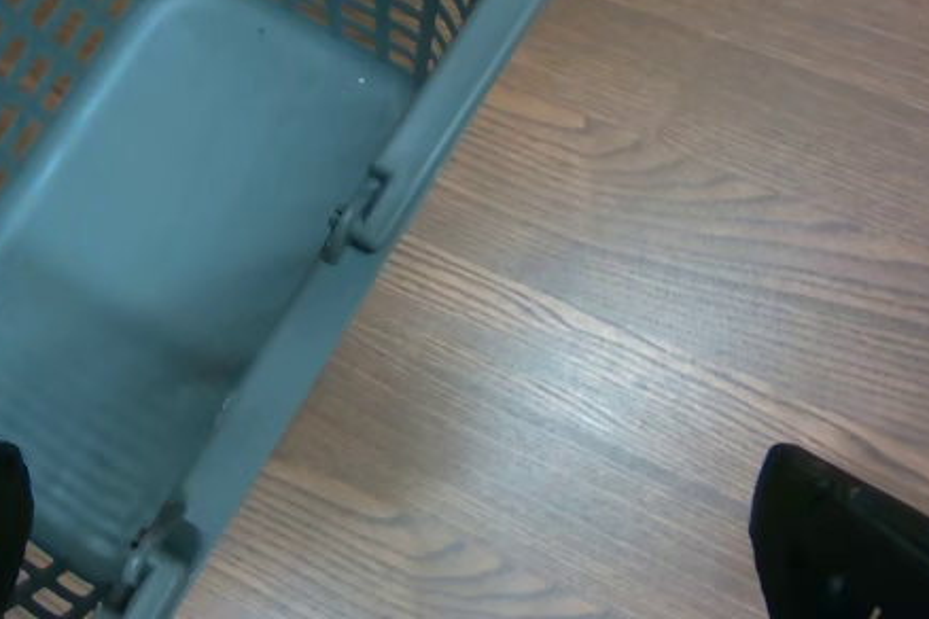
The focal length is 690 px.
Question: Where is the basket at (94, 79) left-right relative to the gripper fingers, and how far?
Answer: 19.3 centimetres left

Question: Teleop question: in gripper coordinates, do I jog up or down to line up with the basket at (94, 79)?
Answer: down

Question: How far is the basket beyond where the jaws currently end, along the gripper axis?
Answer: 39.5 centimetres

